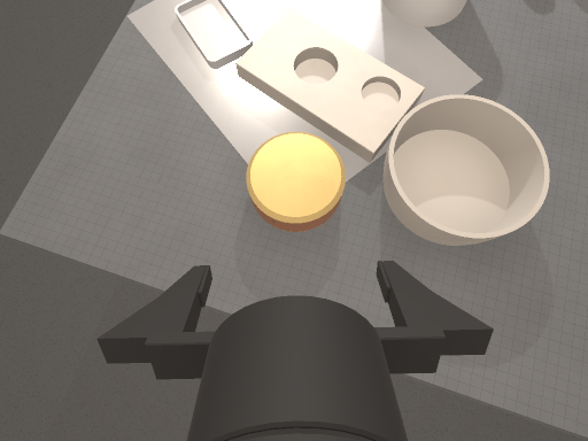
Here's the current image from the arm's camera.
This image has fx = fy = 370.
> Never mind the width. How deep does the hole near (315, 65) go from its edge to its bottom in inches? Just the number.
0.6
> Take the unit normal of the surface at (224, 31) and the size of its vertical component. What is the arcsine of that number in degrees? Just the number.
90
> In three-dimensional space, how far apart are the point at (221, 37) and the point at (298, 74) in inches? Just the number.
3.8
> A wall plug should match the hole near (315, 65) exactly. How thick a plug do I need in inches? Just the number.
1.7
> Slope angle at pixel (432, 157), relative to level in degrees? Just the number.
0
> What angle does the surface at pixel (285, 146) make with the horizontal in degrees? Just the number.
0
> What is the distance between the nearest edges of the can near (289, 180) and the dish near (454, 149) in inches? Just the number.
1.3
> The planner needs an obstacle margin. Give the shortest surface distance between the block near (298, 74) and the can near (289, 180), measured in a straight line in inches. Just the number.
0.8
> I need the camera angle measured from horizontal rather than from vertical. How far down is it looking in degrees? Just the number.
73
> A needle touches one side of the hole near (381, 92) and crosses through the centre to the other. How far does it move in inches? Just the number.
1.5
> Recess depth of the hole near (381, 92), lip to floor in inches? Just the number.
0.3
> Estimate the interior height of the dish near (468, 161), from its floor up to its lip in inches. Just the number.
1.7
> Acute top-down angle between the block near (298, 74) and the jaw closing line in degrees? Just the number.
39
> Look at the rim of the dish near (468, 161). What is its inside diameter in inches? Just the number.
4.8
